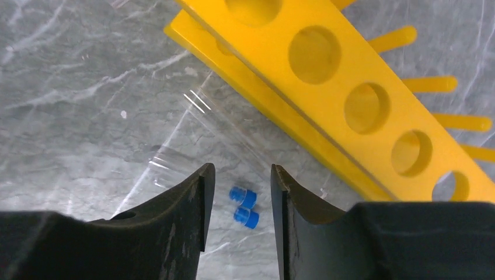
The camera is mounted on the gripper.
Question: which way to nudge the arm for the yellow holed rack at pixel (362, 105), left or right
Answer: right

